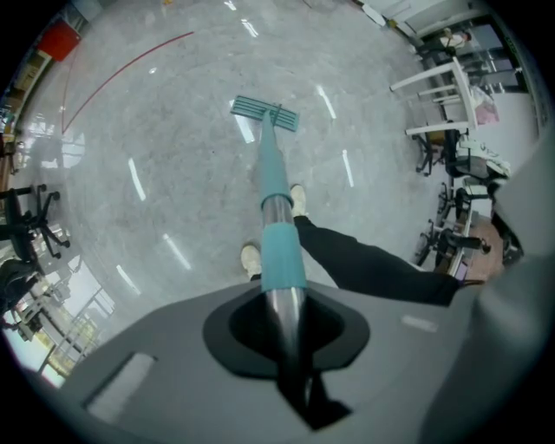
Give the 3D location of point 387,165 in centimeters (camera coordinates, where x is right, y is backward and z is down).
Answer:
(90.7, -84.0, -44.8)

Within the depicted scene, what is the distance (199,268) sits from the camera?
0.614 meters

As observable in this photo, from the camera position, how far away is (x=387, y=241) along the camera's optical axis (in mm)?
1053

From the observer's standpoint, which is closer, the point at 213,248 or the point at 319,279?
the point at 213,248

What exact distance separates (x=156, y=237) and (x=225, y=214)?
38.8 cm

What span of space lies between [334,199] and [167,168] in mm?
902

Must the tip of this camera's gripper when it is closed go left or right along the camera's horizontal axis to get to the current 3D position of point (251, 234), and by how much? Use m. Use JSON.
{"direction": "left", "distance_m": 0.139}

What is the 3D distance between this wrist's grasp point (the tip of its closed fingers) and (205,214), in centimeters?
58.2

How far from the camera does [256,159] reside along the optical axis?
22.86 inches

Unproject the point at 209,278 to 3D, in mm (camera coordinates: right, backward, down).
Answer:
(-379, -642, 333)

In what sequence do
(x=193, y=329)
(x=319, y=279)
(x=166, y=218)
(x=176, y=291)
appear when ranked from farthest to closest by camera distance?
(x=319, y=279), (x=176, y=291), (x=166, y=218), (x=193, y=329)

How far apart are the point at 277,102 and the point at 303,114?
0.496 feet

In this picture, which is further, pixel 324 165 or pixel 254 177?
pixel 324 165

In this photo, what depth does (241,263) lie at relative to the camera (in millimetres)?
678

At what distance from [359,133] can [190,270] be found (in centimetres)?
134.6

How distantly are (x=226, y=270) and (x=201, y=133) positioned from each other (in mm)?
699

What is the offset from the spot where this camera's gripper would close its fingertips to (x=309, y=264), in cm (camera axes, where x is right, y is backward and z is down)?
(20.0, -70.1, 23.9)

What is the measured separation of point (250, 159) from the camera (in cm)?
57.3

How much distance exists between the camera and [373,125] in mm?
722

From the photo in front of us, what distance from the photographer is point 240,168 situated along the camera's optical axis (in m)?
0.570

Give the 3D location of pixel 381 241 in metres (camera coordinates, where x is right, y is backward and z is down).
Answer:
(0.964, -1.014, 0.207)

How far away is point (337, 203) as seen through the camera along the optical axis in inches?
30.22

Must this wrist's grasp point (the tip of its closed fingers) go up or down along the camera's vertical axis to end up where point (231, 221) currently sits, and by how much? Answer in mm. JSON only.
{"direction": "up", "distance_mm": 43}

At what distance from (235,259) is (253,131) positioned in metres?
0.655

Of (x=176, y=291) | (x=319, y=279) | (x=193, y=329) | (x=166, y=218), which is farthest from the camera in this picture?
(x=319, y=279)

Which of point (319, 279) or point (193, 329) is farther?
point (319, 279)

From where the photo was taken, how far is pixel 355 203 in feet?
2.663
